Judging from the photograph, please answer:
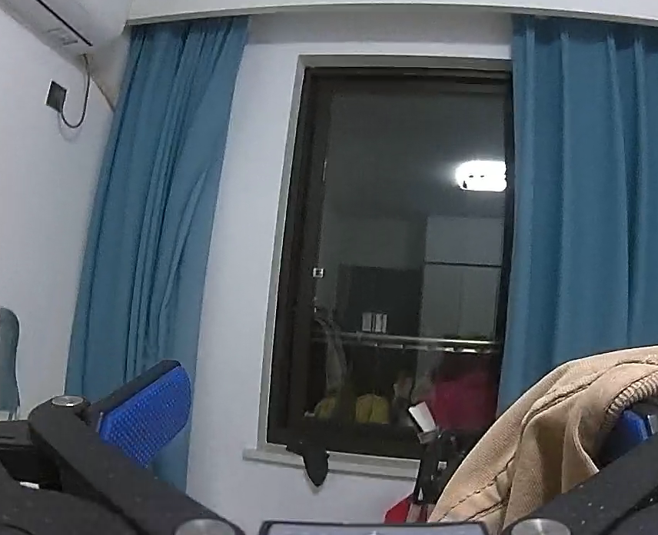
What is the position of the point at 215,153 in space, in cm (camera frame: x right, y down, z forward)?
(-41.1, -40.5, 201.0)

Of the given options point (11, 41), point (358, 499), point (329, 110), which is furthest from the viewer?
point (329, 110)

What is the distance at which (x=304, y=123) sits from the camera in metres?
2.112

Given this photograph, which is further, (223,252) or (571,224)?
(223,252)

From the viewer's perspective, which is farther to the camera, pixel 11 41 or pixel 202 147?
pixel 202 147

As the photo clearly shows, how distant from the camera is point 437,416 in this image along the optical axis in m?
1.885

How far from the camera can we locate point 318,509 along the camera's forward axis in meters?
1.830

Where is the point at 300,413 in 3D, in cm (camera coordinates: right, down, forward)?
(-10.4, 52.0, 200.3)

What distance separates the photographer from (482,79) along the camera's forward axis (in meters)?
2.009

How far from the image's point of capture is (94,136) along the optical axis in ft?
6.562

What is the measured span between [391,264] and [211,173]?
2.353 feet

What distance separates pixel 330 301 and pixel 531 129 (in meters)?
0.915

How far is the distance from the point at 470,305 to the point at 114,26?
1.560 meters

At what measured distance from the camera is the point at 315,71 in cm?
211.8

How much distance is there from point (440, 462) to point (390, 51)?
1.441 metres

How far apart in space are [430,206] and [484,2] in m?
0.738

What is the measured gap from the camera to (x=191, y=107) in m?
2.012

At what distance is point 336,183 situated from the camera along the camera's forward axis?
2.098 metres

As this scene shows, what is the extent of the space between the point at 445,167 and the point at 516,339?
0.690 meters

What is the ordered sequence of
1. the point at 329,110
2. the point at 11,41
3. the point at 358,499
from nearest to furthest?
the point at 11,41 < the point at 358,499 < the point at 329,110

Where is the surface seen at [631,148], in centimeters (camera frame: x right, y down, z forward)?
(98.8, -37.9, 166.2)

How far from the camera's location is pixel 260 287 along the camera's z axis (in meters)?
1.986
